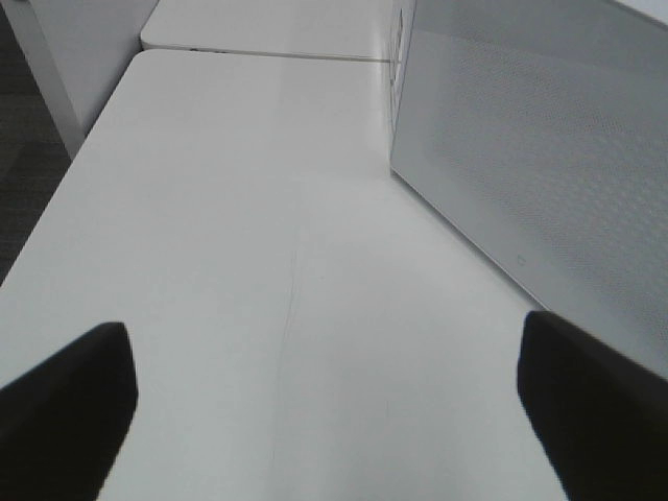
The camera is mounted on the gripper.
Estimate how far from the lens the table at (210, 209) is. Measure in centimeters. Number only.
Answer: 51.9
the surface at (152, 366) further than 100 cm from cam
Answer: no
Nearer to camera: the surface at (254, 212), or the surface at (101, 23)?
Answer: surface at (254, 212)
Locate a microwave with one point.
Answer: microwave not found
